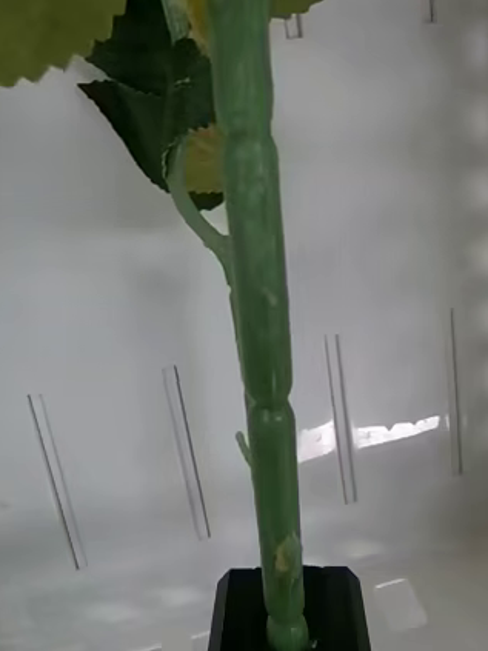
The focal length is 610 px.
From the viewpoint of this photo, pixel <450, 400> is 234 mm away.
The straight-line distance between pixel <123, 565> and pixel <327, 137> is 174 mm.
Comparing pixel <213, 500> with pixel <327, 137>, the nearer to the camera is pixel <327, 137>.
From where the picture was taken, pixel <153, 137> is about 175 mm away.
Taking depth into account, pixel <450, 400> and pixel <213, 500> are 99 mm apart.
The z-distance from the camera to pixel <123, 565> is 237 mm.
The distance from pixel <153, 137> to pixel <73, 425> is 104 mm.
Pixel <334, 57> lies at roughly 190 mm from the camera.
